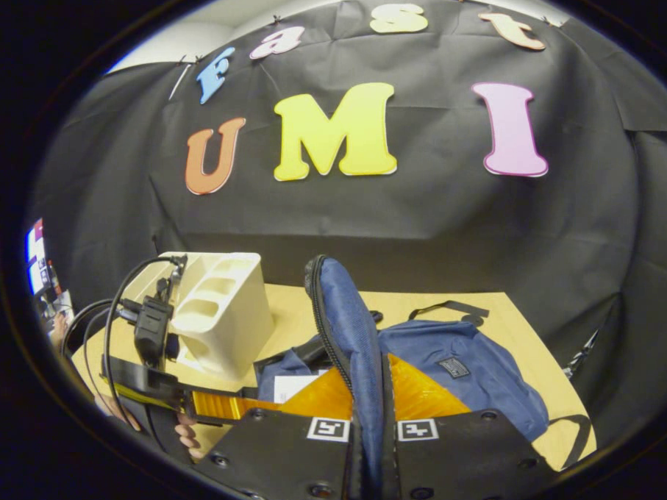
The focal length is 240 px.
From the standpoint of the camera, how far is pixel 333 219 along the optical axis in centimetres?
63.8

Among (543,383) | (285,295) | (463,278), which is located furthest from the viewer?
(285,295)

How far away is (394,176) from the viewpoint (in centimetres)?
55.3

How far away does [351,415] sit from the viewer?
0.244ft

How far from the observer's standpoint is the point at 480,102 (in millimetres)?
402

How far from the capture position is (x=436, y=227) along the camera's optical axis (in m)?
0.54

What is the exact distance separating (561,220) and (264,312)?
2.448ft

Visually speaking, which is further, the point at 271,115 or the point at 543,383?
the point at 271,115

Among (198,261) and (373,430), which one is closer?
(373,430)

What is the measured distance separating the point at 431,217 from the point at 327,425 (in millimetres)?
558

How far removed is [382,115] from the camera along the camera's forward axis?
52.4 cm

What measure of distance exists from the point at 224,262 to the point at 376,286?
0.41m

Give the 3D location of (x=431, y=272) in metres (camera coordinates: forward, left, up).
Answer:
(0.591, -0.254, -0.064)

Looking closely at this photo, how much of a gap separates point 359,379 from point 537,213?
0.61 m

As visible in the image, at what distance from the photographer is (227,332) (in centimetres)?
33.3

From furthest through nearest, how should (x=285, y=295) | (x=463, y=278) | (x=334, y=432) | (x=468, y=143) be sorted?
(x=285, y=295)
(x=463, y=278)
(x=468, y=143)
(x=334, y=432)

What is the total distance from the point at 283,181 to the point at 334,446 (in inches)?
27.55

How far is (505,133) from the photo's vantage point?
1.301 feet

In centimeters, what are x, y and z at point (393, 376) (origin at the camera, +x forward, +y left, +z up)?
(10.8, -2.9, -7.5)

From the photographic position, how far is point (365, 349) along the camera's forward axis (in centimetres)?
11.0

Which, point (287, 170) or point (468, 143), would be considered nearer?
point (468, 143)

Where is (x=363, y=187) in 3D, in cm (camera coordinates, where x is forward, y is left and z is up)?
(59.1, -7.2, 18.2)

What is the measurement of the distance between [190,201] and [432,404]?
956 millimetres
